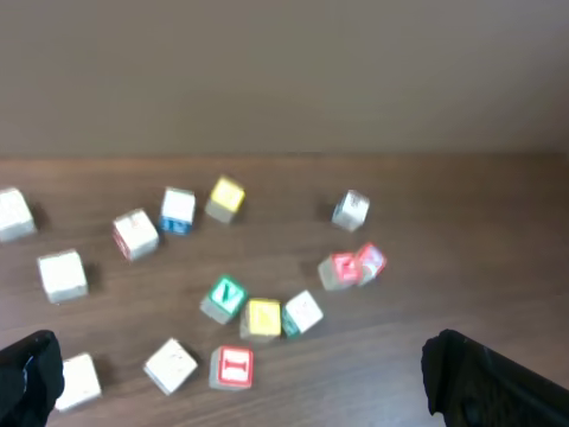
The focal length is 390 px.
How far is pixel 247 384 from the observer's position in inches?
12.68

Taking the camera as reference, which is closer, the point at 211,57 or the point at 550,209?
the point at 211,57

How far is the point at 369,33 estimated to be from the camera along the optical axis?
1.235ft

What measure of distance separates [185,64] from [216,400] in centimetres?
29.9

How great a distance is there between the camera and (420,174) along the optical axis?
2.007 feet

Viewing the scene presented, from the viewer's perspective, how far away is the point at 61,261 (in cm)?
31.1

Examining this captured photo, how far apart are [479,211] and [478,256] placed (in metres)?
0.089

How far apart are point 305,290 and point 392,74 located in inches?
10.23

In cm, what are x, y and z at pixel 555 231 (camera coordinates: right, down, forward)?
(44.3, 3.0, 67.0)

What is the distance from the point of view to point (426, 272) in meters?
0.509

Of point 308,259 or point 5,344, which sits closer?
point 5,344

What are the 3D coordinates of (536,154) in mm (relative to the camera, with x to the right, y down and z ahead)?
(482, -113, 780)

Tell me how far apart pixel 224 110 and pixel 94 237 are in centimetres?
18.7

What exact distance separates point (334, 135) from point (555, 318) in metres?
0.395

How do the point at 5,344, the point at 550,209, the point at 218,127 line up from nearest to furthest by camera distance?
the point at 5,344, the point at 218,127, the point at 550,209

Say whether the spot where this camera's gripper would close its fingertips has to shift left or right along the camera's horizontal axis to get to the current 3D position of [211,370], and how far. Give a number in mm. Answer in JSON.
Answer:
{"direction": "left", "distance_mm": 55}

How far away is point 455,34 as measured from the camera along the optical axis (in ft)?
1.367

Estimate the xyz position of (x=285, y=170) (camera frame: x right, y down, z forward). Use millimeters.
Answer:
(0, -57, 506)

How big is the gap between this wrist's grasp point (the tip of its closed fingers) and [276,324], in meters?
0.275

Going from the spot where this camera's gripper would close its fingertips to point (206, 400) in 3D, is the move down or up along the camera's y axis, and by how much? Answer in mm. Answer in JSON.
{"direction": "down", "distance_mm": 129}

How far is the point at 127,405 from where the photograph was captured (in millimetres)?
304

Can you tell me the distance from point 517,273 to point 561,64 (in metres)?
0.285

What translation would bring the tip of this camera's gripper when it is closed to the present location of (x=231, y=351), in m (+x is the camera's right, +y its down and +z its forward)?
(-0.037, 0.086, 0.236)

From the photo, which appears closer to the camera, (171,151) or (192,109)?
(192,109)

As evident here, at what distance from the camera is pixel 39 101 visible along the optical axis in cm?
31.8

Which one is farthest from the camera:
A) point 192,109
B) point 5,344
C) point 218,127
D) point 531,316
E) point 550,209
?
point 550,209

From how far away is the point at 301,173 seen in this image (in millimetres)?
513
